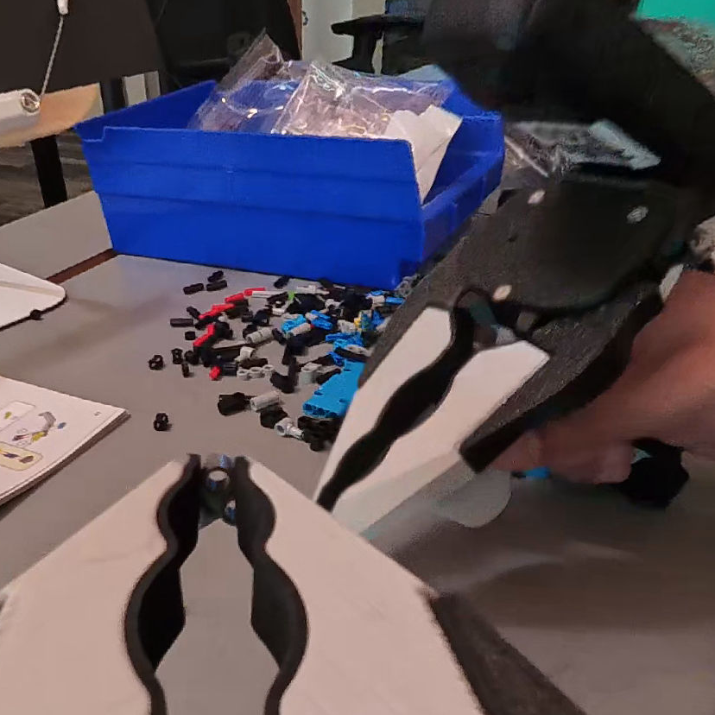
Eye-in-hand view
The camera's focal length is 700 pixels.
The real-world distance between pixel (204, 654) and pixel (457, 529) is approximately 12.7 cm.
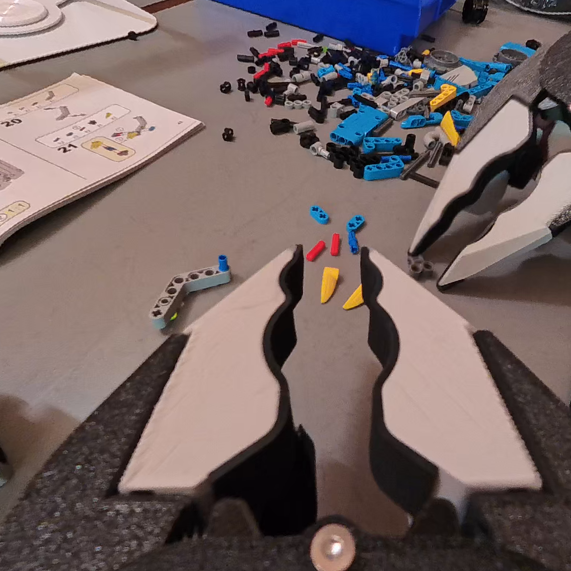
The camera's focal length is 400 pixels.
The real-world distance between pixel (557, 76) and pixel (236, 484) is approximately 24.2 cm.
